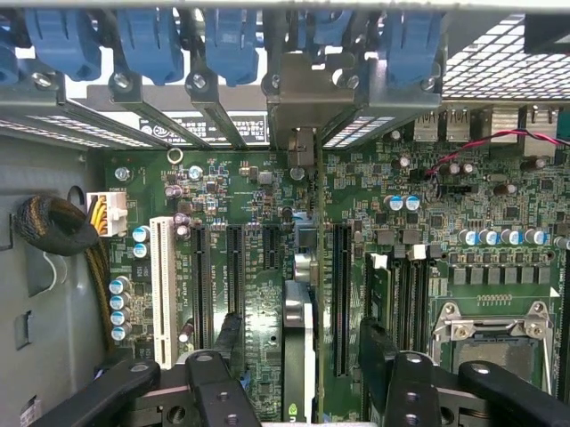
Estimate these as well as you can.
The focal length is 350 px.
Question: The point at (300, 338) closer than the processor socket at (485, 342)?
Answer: Yes.

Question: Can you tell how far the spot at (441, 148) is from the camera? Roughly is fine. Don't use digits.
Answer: Twenty centimetres.

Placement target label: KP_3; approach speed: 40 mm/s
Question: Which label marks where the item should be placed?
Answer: The label is KP_3

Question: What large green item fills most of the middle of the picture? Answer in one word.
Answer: Motherboard

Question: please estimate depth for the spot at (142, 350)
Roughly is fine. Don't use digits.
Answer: Twenty centimetres.

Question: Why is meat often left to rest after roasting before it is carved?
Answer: Resting helps the meat hold on to its juices when it is cut.

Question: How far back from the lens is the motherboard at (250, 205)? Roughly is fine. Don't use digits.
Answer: Twenty centimetres.

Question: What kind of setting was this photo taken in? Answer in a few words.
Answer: Inside an open computer case

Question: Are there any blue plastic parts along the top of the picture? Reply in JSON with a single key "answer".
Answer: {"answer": "yes"}

